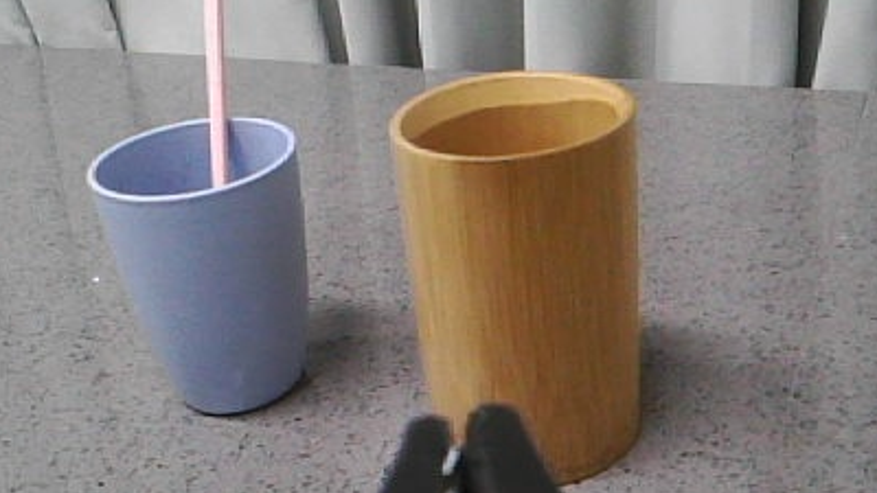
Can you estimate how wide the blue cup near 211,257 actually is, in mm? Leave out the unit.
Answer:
69
